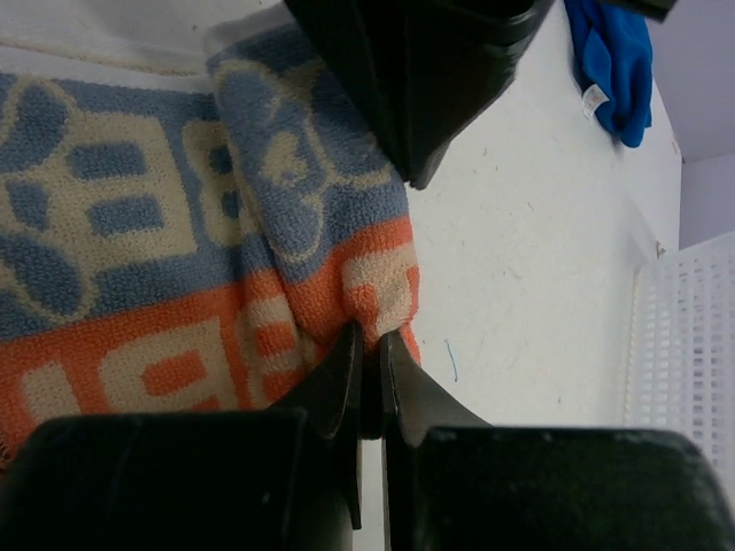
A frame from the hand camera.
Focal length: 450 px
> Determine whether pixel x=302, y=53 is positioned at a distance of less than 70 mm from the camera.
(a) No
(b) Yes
a
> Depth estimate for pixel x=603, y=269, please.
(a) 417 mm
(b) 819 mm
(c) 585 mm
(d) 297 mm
a
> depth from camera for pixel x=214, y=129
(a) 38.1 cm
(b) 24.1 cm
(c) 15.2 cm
c
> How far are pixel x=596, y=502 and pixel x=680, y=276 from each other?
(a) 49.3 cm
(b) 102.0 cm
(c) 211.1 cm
a
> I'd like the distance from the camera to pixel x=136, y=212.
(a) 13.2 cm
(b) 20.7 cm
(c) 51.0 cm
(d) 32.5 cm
a
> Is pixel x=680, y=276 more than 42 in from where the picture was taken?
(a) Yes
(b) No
b
